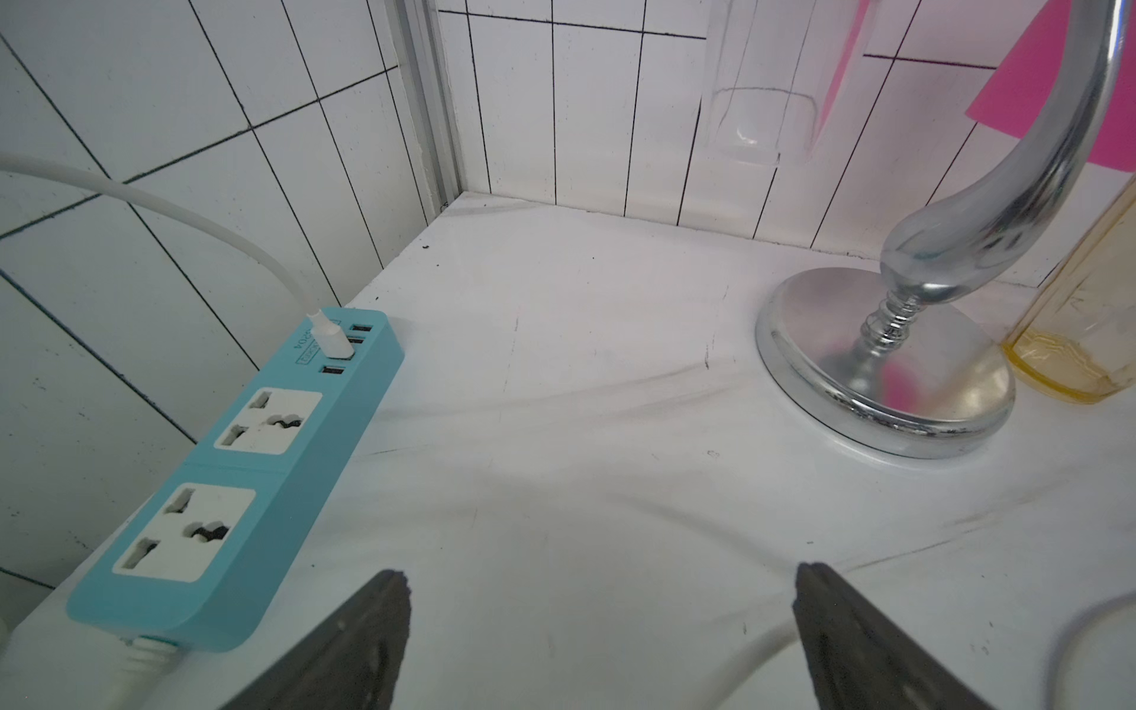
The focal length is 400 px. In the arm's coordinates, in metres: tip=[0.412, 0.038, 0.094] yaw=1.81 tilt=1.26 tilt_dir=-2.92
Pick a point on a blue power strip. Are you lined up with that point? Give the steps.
Blue power strip: pixel (183, 583)
Going straight down, the gripper lands at: (569, 657)
Offset right in the image ≈ -0.140 m
Offset up in the image ≈ 0.014 m
Image right, in the arm's axes = (cos(yaw), sin(yaw)) = (cos(1.81), sin(1.81)) = (-0.237, 0.972)
Image up, in the arm's axes = (-sin(yaw), cos(yaw)) = (-0.972, -0.237)
Move = offset right × image right + offset up × image up = -0.140 × (-0.237, 0.972) + 0.014 × (-0.972, -0.237) = (0.020, -0.139) m
Target = tip + move = (0.412, 0.038) + (0.020, -0.139) = (0.432, -0.101) m
Length of the move = √(0.020² + (-0.139)²) = 0.140 m
Lined up (within 0.02 m)? 0.140 ≥ 0.02, so no
